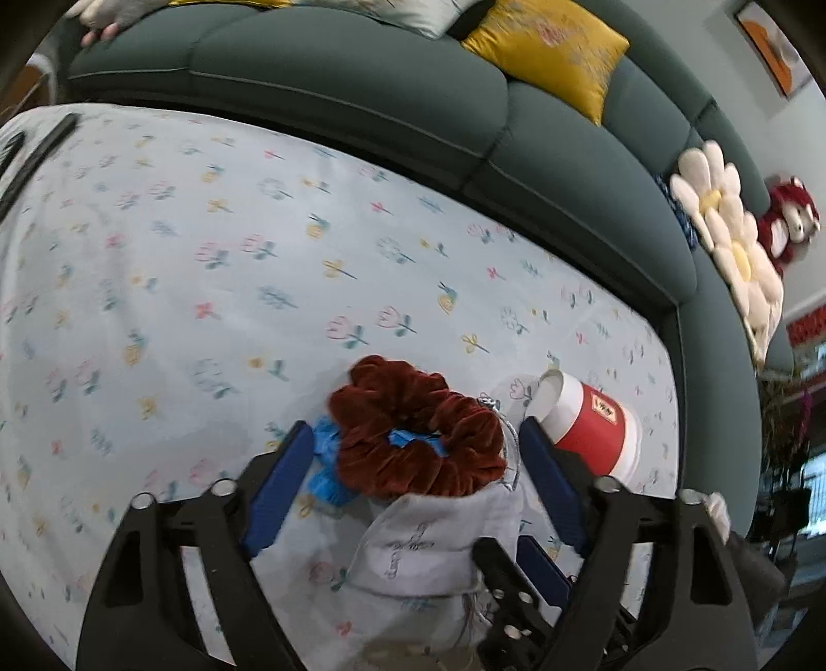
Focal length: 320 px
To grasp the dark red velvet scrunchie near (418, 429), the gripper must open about 75 mm.
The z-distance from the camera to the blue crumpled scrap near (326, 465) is 137 mm.
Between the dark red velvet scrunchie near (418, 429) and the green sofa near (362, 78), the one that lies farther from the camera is the green sofa.
